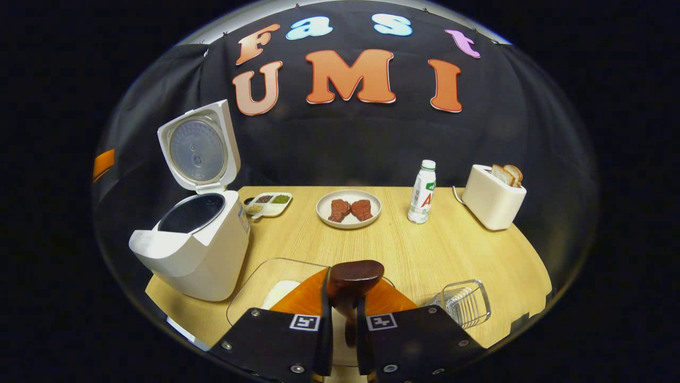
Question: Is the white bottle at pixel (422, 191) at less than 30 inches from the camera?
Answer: Yes

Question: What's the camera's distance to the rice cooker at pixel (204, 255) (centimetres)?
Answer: 19.2 centimetres

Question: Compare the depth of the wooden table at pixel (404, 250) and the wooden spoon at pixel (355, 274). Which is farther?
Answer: The wooden table

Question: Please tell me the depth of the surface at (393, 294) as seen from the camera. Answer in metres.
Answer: 0.093 metres

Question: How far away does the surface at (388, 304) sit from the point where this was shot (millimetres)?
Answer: 83 millimetres

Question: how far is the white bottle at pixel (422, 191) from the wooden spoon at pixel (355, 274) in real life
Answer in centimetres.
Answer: 39.4 centimetres

